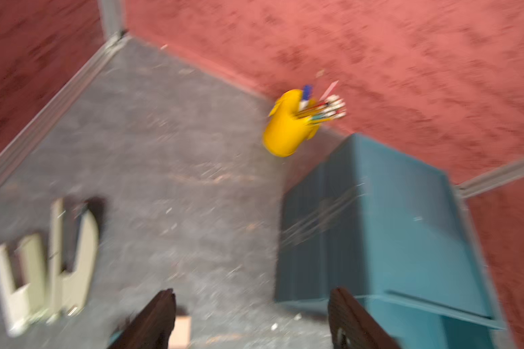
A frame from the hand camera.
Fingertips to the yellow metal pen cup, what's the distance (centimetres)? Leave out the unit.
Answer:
42.4
